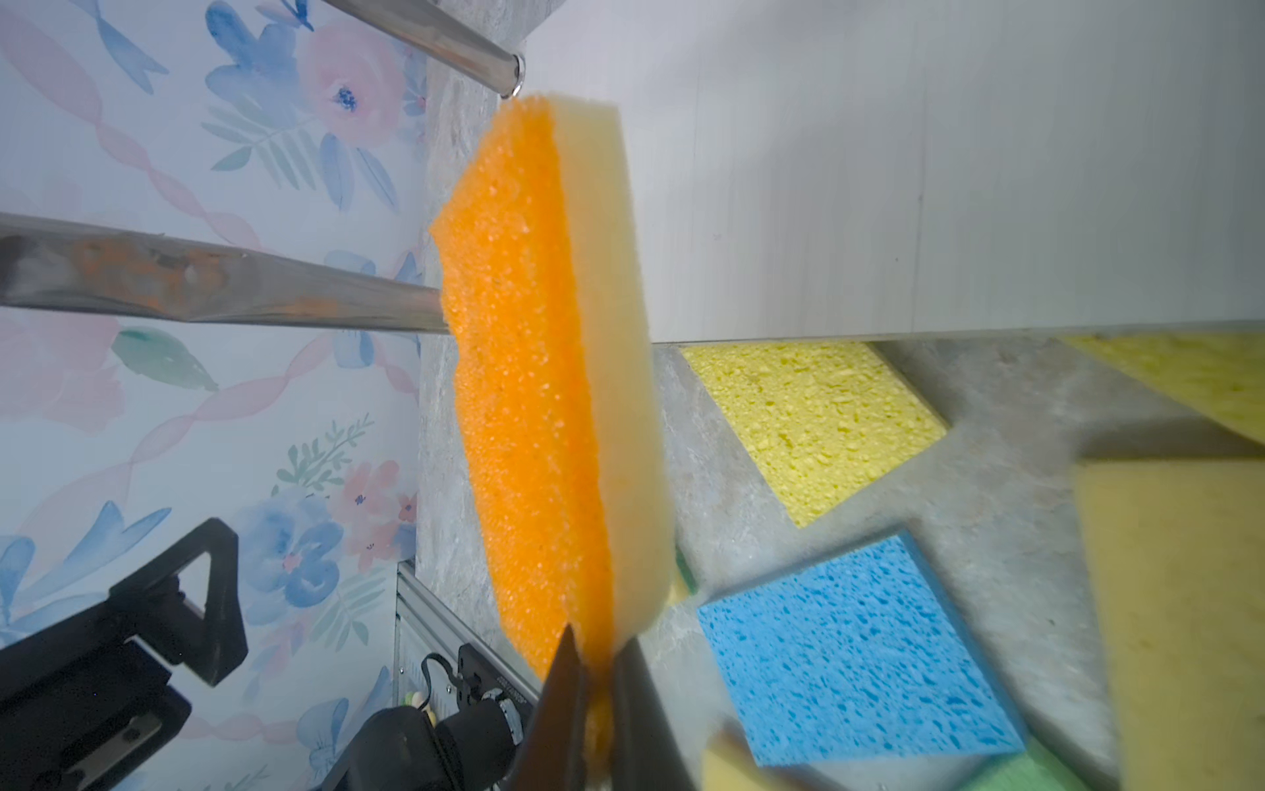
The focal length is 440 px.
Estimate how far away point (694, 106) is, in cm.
21.2
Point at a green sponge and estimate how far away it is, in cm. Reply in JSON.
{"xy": [1038, 767], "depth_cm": 15.8}
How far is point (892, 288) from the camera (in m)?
0.154
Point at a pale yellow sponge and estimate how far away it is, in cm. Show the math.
Position in the image: (827, 418)
Opposite edges: (741, 440), (875, 352)
Size in the image = √((875 - 741)² + (440 - 352)²) = 160 px
Real size ≈ 7.5 cm
Depth = focal length × real size / size in the image = 440 × 7.5 / 160 = 20.6 cm
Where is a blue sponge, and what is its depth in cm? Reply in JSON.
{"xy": [854, 668], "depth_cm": 20.4}
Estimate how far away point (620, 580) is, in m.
0.081
